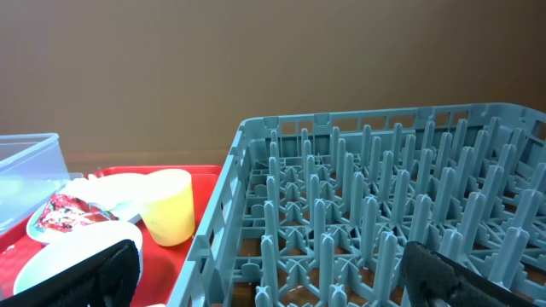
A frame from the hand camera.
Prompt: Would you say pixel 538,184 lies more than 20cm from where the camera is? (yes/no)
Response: yes

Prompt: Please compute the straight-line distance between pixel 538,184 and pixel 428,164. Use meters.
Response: roughly 0.138m

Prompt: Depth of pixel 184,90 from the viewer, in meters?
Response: Approximately 0.608m.

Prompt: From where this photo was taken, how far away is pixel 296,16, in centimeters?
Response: Pixel 296,16 sits about 52.8cm away.

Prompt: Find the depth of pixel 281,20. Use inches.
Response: Its depth is about 21.0in.

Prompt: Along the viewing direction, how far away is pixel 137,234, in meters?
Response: Looks like 0.325m.

